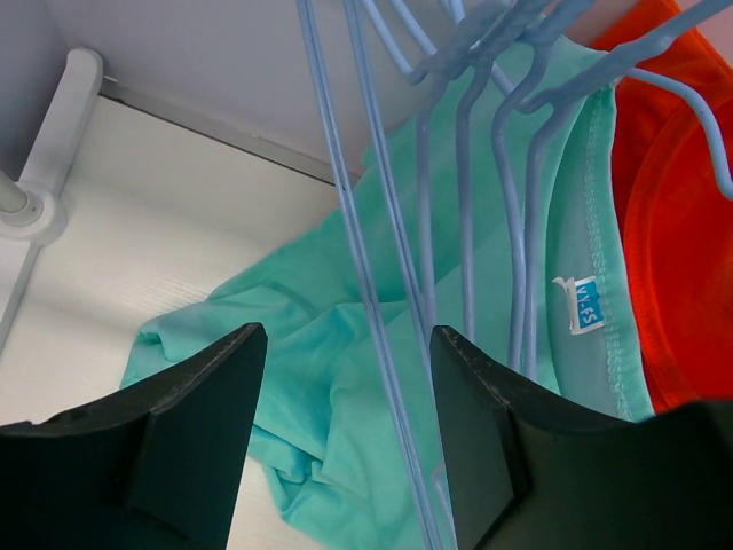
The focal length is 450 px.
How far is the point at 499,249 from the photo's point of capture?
0.799 feet

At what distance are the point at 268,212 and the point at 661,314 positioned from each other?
38.1cm

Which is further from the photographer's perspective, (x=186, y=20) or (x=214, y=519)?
(x=186, y=20)

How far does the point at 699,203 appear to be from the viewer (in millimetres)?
231

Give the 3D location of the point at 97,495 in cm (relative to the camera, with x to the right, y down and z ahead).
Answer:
(-3.6, 2.9, 6.1)

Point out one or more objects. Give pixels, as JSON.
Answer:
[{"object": "thin pale-blue hanger", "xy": [379, 332]}]

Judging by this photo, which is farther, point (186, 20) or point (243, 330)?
point (186, 20)

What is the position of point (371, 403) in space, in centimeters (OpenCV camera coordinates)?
(0.8, 10.2, 37.4)

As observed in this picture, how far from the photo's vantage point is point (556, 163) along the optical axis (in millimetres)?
213

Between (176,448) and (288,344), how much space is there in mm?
325

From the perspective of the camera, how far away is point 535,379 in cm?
21.5

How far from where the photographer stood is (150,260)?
0.454 metres

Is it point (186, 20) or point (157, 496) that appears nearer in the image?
point (157, 496)

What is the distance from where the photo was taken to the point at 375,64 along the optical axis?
36.8 centimetres

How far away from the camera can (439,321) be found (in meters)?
0.289

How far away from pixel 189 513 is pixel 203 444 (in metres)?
0.014

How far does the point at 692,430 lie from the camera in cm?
3.4

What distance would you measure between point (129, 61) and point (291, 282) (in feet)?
0.960
